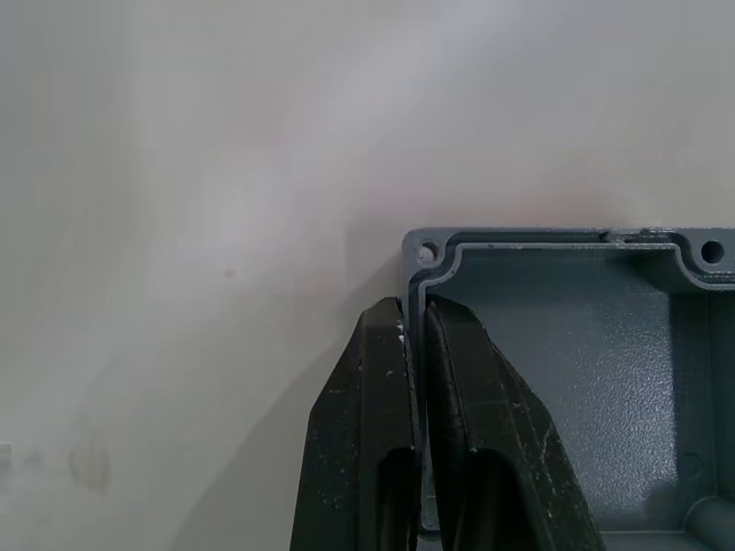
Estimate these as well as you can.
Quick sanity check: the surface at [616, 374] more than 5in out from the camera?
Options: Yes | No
No
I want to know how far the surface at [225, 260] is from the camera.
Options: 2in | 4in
4in
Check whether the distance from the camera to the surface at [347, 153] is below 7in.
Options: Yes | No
Yes
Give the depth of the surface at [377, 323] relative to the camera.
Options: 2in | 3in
3in
